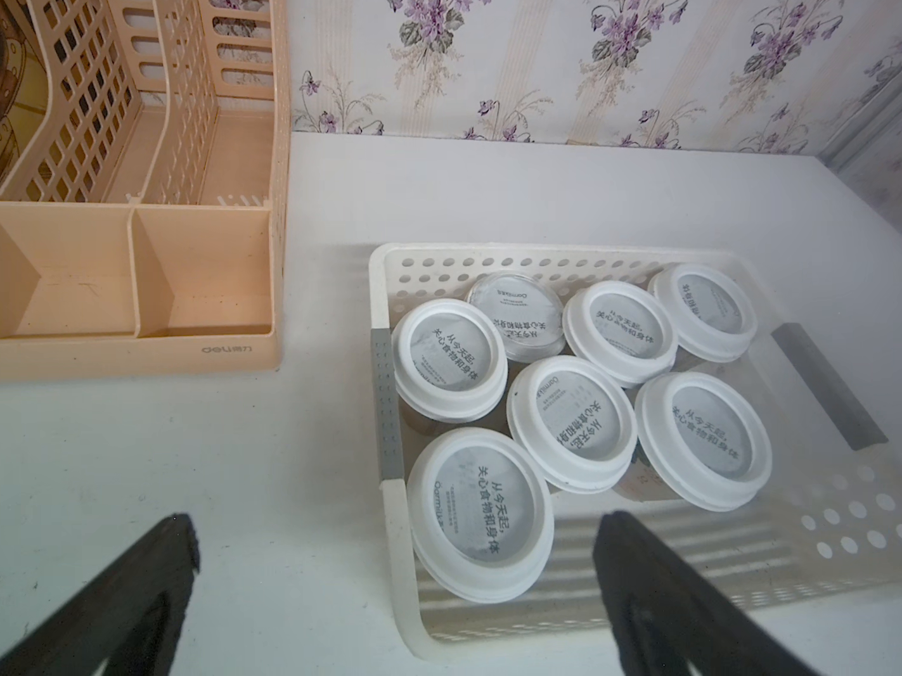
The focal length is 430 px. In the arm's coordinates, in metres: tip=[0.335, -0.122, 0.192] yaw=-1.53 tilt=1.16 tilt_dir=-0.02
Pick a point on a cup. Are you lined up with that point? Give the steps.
Cup: pixel (480, 513)
Going straight down, the gripper lands at: (352, 613)
Error right in the image ≈ 0.054 m
Error up in the image ≈ 0.032 m
Image right, in the arm's axes = (cos(yaw), sin(yaw)) = (cos(-1.53), sin(-1.53)) = (0.041, -0.999)
Image up, in the arm's axes = (-sin(yaw), cos(yaw)) = (0.999, 0.041)
Move = error right × image right + error up × image up = 0.054 × (0.041, -0.999) + 0.032 × (0.999, 0.041) = (0.034, -0.053) m
Target = tip + move = (0.335, -0.122) + (0.034, -0.053) = (0.369, -0.175) m
Distance to move = √(0.034² + (-0.053)²) = 0.063 m
Lined up (within 0.02 m)? 0.063 ≥ 0.02, so no
